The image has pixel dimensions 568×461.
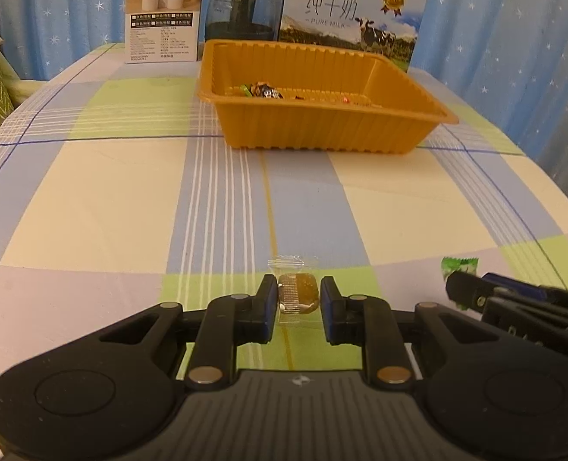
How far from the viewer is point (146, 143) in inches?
12.05

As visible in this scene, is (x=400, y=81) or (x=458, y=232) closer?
(x=458, y=232)

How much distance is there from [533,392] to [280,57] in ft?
1.491

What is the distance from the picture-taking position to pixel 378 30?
0.498 meters

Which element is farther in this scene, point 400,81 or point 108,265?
point 400,81

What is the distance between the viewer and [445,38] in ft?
2.129

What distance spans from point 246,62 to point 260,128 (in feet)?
0.573

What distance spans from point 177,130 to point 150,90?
127mm

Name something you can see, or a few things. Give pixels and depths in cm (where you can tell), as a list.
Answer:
- small product box (164, 12): 41.9 cm
- milk carton box (350, 14): 47.0 cm
- orange tray (322, 127): 29.8 cm
- dark glass kettle (241, 6)
- clear wrapper (296, 299)

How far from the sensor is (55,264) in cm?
19.3

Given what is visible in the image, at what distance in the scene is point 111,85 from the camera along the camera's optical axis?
396 mm

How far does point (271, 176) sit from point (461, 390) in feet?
0.857

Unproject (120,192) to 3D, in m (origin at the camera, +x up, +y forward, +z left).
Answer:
(0.030, 0.253, 0.143)

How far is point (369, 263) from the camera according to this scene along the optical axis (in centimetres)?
23.8

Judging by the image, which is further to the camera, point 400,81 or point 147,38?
point 147,38

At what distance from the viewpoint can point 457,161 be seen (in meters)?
0.370

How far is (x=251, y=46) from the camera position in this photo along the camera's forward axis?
0.385 meters

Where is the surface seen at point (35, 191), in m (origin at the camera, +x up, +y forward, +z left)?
(0.030, 0.235, 0.236)
